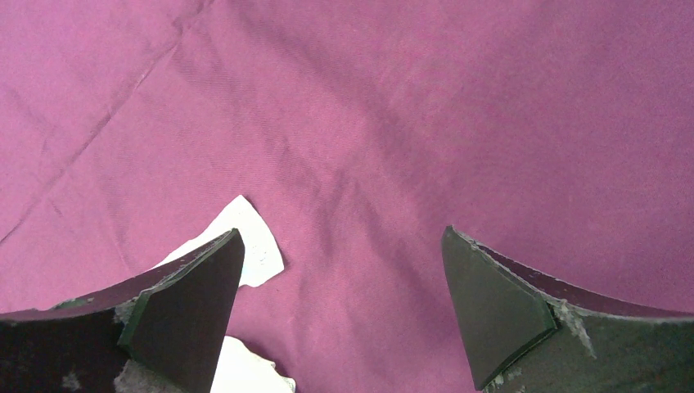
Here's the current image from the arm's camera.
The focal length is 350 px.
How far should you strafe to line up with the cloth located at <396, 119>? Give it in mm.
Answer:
33 mm right.
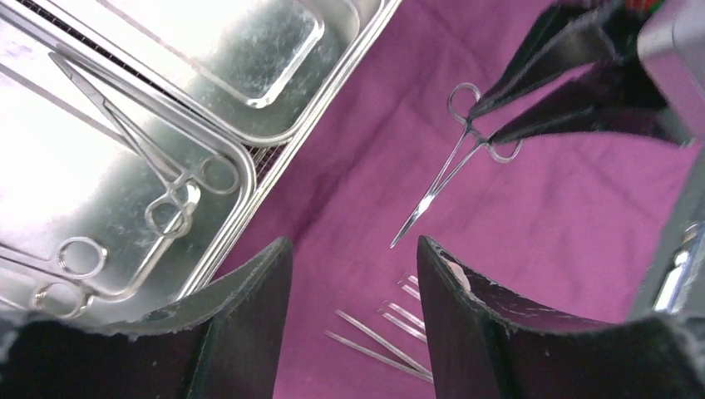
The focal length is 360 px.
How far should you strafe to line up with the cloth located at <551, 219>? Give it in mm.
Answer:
183 mm right.
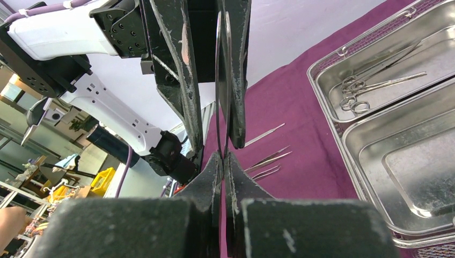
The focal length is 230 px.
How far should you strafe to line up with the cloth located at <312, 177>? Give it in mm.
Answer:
140 mm right.
